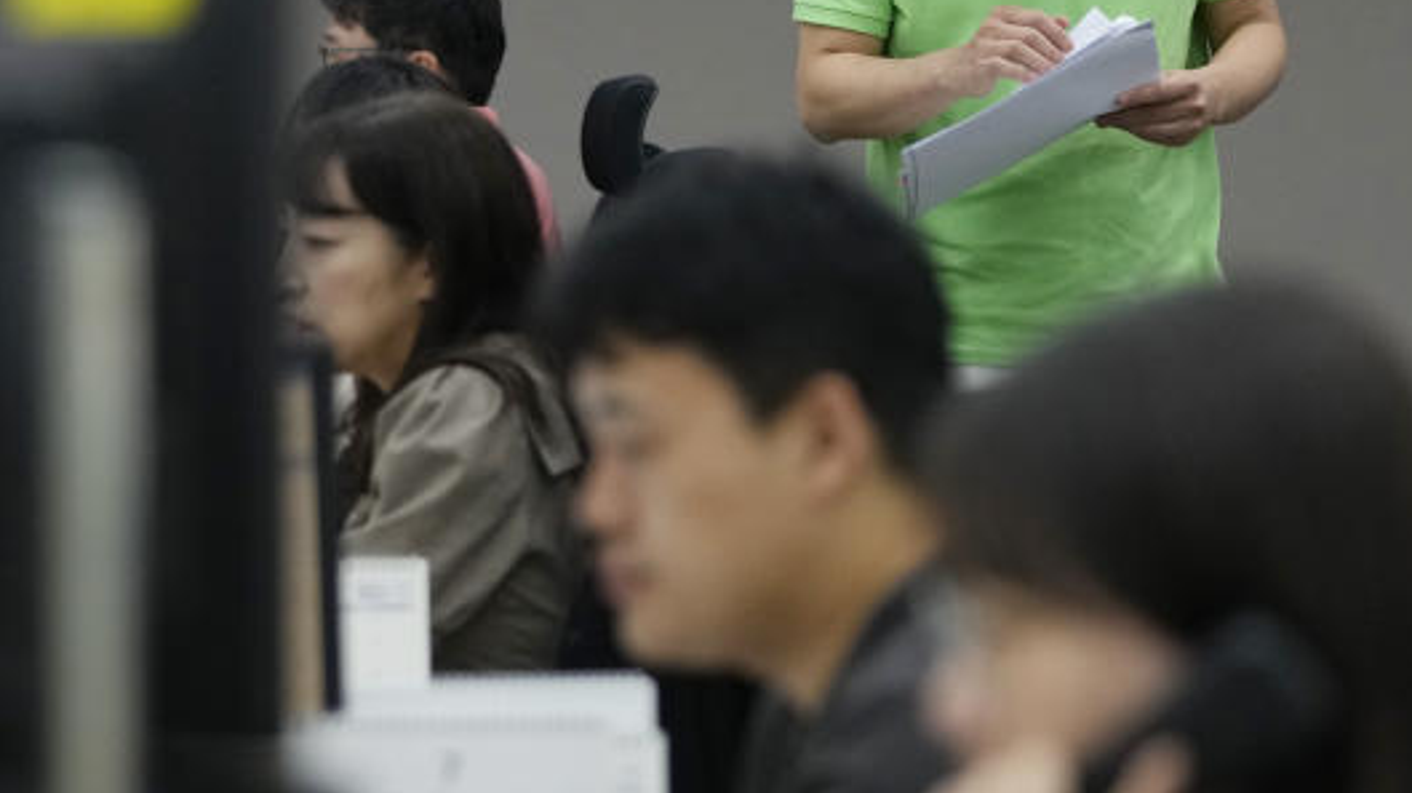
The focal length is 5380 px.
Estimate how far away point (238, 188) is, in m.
2.72
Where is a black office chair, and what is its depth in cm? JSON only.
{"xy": [593, 626], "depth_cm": 444.1}
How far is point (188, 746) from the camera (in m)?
2.73
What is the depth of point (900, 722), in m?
3.39
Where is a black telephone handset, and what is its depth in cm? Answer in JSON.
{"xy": [1229, 716], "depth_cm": 292.0}
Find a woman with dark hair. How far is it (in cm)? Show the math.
Location: (441, 367)
Edge pixels: (377, 105), (511, 666)
Span in the image = sqrt((511 - 377)**2 + (666 - 105)**2) = 577 px
Actual span ~ 50.4 cm
Depth = focal length * actual span / span in the image = 5380 * 50.4 / 577 = 469.9 cm
